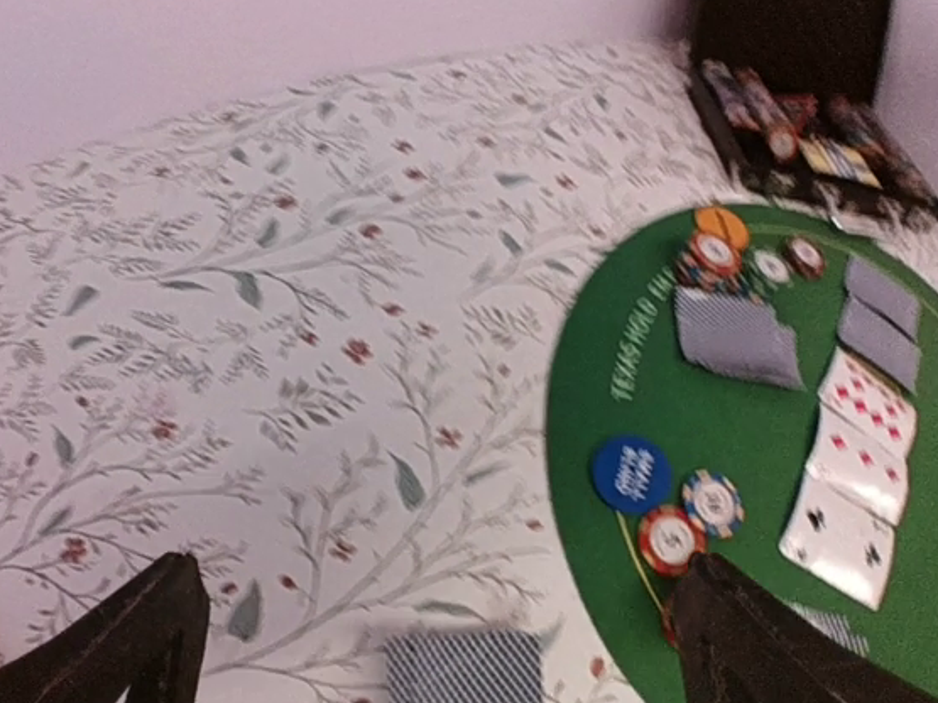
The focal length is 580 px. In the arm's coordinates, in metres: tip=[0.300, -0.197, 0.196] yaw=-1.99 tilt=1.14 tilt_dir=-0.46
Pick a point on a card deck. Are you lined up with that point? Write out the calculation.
Card deck: pixel (852, 389)
Where the gripper would land if lowered vertically: (407, 661)
Error right in the image ≈ 0.317 m
Error up in the image ≈ 0.151 m
Image right, in the arm's axes = (cos(yaw), sin(yaw)) = (cos(-1.99), sin(-1.99)) = (-0.407, -0.913)
Image up, in the arm's axes = (-sin(yaw), cos(yaw)) = (0.913, -0.407)
Move = error right × image right + error up × image up = 0.317 × (-0.407, -0.913) + 0.151 × (0.913, -0.407) = (0.009, -0.351) m
Goal = tip + move = (0.300, -0.197) + (0.009, -0.351) = (0.309, -0.548) m
Distance to move = √(0.009² + (-0.351)²) = 0.351 m
Lined up (within 0.02 m)? 0.351 ≥ 0.02, so no
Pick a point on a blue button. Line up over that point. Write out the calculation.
Blue button: pixel (631, 468)
Where the gripper would land if lowered vertically: (407, 661)
Error right in the image ≈ 0.124 m
Error up in the image ≈ 0.102 m
Image right, in the arm's axes = (cos(yaw), sin(yaw)) = (cos(-1.99), sin(-1.99)) = (-0.407, -0.913)
Image up, in the arm's axes = (-sin(yaw), cos(yaw)) = (0.913, -0.407)
Move = error right × image right + error up × image up = 0.124 × (-0.407, -0.913) + 0.102 × (0.913, -0.407) = (0.043, -0.155) m
Goal = tip + move = (0.300, -0.197) + (0.043, -0.155) = (0.343, -0.352) m
Distance to move = √(0.043² + (-0.155)²) = 0.161 m
Lined up before the move (within 0.02 m)? 0.161 ≥ 0.02, so no
